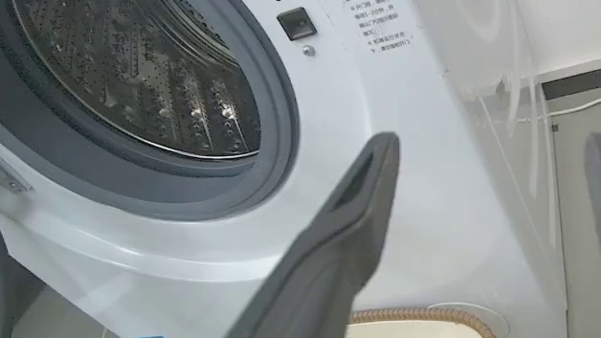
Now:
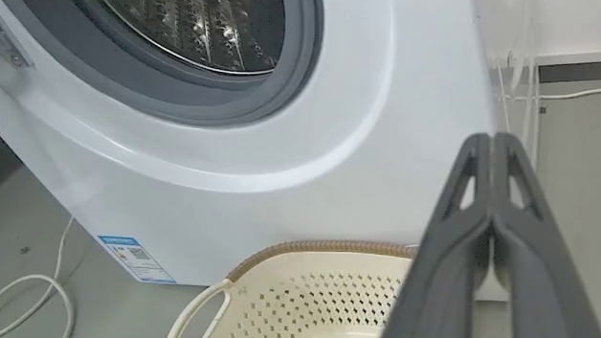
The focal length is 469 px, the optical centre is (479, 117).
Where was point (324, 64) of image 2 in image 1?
[306, 142]
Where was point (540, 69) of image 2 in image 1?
[543, 86]
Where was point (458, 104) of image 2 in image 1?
[448, 161]
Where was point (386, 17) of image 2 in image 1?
[355, 86]
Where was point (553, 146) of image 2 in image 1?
[570, 164]
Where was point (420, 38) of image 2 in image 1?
[393, 103]
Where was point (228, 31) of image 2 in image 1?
[226, 109]
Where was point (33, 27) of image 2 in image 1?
[22, 152]
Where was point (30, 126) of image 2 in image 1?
[39, 246]
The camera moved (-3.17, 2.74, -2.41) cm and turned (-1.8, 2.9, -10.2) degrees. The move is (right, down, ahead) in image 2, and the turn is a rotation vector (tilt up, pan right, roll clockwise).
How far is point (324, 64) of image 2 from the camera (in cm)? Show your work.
In image 1: (306, 142)
Lens distortion: small
Corrected for the turn = (306, 142) rotated by (1.8, -2.9, 10.2) degrees = (278, 94)
Disparity in x = 278 - 324 = -46 px
Pixels from centre = 278 - 479 = -201 px
Depth = (focal length * move right - pixels from centre * move ahead) / disparity = (469 * (-3.17) - (-201) * (-2.41)) / (-46) = (-1486.73 - 484.41) / (-46) = -1971.14 / (-46) = 42.9 cm
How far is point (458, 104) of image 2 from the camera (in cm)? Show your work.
In image 1: (448, 161)
Lens distortion: small
Corrected for the turn = (448, 161) rotated by (1.8, -2.9, 10.2) degrees = (418, 138)
Disparity in x = 418 - 458 = -40 px
Pixels from centre = 418 - 479 = -61 px
Depth = (focal length * move right - pixels from centre * move ahead) / disparity = (469 * (-3.17) - (-61) * (-2.41)) / (-40) = (-1486.73 - 147.01) / (-40) = -1633.74 / (-40) = 40.8 cm
